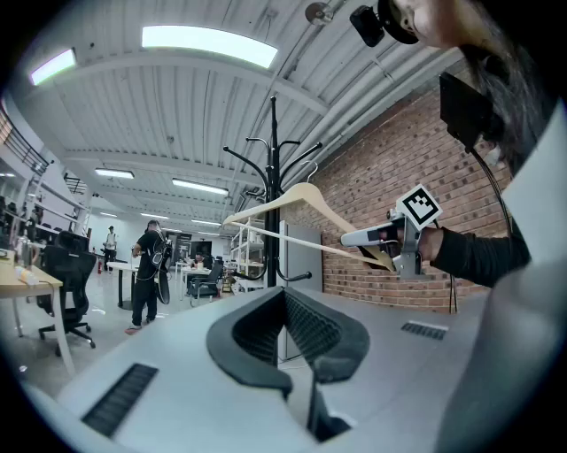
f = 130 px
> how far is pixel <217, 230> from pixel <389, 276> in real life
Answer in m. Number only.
5.18
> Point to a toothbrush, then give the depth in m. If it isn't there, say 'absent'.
absent
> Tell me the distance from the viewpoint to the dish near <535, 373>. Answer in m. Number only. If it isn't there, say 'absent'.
absent
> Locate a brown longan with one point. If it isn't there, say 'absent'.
absent
